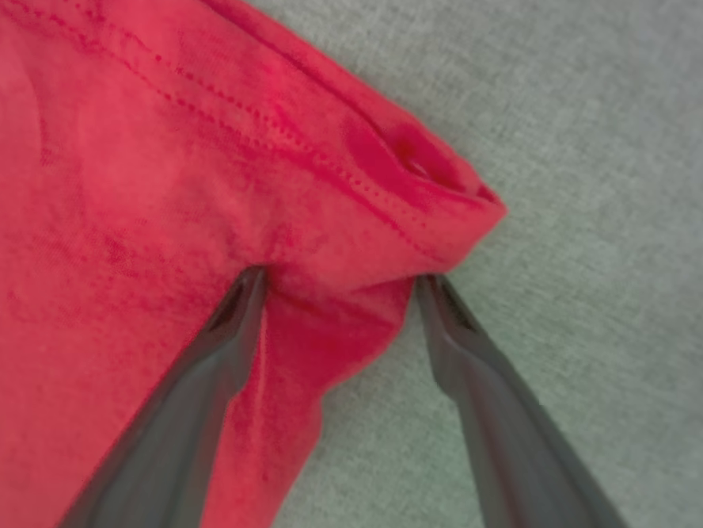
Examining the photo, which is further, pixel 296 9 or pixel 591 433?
pixel 591 433

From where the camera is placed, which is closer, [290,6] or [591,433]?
[290,6]

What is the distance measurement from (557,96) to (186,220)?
0.097m

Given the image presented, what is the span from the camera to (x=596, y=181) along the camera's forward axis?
0.095m

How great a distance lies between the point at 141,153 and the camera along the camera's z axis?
9.6cm

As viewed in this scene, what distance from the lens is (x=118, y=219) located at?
0.099 m

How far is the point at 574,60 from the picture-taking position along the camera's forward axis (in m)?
0.089

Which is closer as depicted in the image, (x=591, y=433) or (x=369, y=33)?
(x=369, y=33)

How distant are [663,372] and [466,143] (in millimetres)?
84

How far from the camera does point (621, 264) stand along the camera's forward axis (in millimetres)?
98

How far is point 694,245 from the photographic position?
0.097 metres

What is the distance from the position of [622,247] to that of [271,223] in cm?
8.9

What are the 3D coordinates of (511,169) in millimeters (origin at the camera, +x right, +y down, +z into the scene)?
(40, -24, 96)

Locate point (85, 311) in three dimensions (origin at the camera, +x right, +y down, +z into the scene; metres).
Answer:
(-0.075, 0.013, 0.104)

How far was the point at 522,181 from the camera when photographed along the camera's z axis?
0.318 feet

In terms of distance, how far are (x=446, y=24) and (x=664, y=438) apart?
13.2 cm

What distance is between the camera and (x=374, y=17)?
0.089 metres

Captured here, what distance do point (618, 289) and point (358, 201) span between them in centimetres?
7.0

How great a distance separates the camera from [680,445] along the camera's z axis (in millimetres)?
117

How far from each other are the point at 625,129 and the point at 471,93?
1.47 inches

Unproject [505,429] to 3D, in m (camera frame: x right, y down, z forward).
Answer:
(0.026, 0.028, 0.067)
